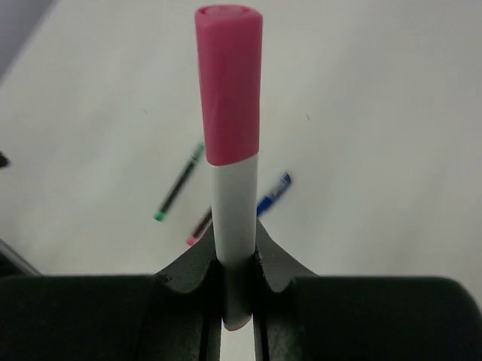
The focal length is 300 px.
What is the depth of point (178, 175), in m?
0.375
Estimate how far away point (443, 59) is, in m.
0.329
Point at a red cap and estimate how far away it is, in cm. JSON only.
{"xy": [228, 29], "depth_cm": 5.3}
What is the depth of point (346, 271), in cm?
29.9
